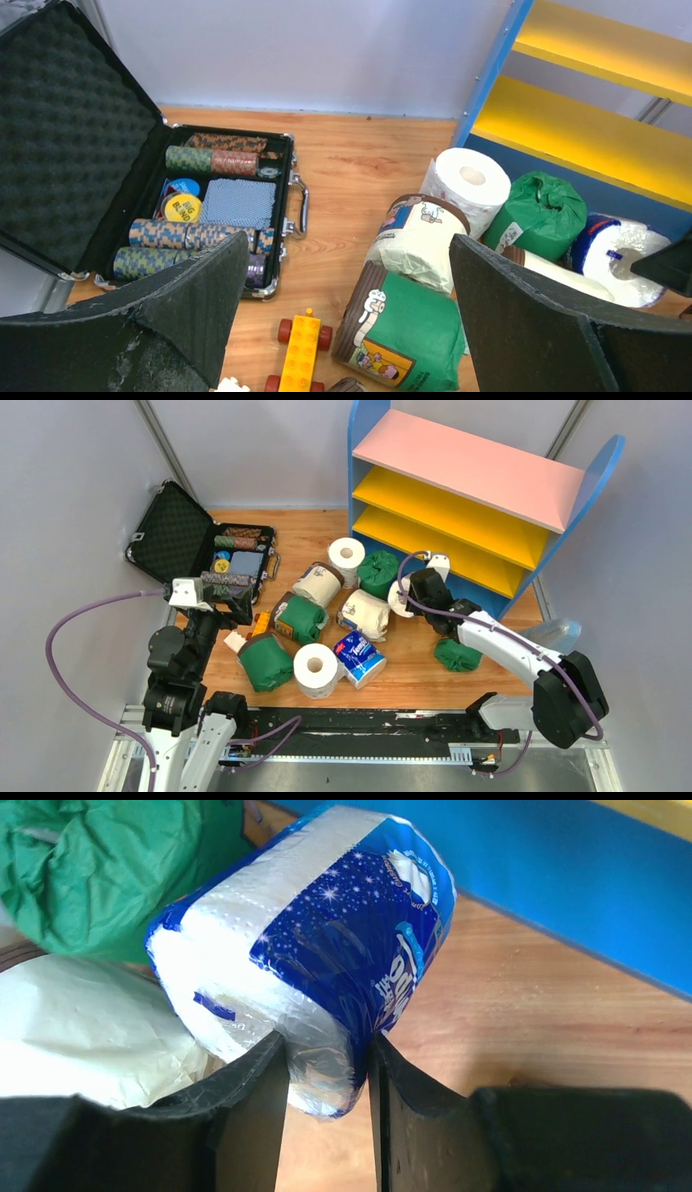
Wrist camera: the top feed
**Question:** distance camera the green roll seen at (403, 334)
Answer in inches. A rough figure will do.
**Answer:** Depth: 14 inches.

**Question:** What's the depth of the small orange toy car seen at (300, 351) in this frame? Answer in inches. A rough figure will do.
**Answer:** About 15 inches.

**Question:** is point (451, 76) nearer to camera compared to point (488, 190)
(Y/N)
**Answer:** N

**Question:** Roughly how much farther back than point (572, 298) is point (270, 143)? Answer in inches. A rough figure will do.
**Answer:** Roughly 20 inches.

